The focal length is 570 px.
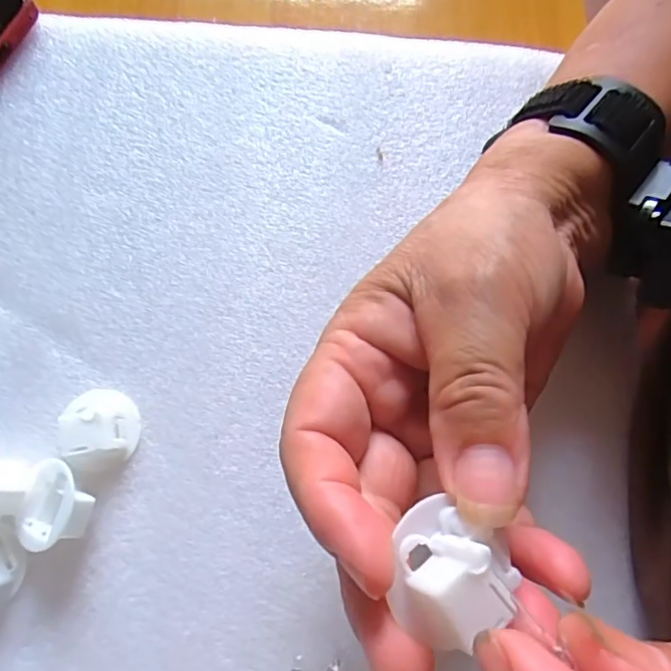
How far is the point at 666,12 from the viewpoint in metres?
0.236

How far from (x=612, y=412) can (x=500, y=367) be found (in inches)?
5.24

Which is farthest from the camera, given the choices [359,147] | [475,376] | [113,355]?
[359,147]

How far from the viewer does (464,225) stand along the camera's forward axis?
0.539ft

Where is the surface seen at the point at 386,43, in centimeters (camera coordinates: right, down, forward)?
(2.6, -14.8, 28.6)

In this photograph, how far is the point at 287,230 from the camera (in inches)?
10.29

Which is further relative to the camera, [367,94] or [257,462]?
[367,94]

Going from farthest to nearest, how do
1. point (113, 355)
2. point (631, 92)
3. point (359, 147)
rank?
point (359, 147) > point (113, 355) > point (631, 92)

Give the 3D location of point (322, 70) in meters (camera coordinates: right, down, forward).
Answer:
(-0.006, -0.132, 0.281)

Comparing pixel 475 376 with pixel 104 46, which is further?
pixel 104 46

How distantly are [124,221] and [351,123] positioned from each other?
118 millimetres

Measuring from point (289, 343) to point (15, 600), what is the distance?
0.483 ft

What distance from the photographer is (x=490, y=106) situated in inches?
11.06

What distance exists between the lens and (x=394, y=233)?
0.264 metres

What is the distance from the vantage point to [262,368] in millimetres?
245

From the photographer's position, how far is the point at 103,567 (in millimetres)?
224

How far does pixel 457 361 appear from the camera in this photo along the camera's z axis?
0.464 feet

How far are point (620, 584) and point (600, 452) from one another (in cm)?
5.2

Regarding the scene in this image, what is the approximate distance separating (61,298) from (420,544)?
0.643 feet

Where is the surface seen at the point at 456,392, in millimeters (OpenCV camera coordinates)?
(30, 14, 139)

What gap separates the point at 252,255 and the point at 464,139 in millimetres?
119

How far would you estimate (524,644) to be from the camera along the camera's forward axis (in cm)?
10.1
